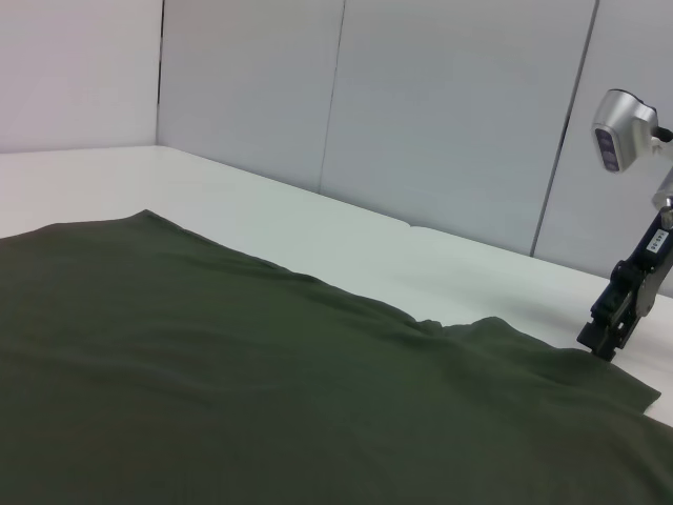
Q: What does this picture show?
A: It shows a dark green cloth lying on a white surface in front of pale panels, with a black and silver robotic device at the right.
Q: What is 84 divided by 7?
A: It is 12.
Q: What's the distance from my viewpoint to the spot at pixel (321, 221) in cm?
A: 95.9 cm
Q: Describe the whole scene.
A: A dark green cloth is spread over a white surface and fills most of the lower part of the view. Pale panels with thin dark seams stand behind it. On the right, a black gripper-like device reaches down to the edge of the cloth.
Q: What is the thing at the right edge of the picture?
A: It looks like part of a robot arm, with a black gripper and a silver and white piece above it.
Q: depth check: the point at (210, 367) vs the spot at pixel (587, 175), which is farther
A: the spot at pixel (587, 175)
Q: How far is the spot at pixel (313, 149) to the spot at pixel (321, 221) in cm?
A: 19.9 cm
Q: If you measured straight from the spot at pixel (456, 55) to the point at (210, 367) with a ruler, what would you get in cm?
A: 64.0 cm
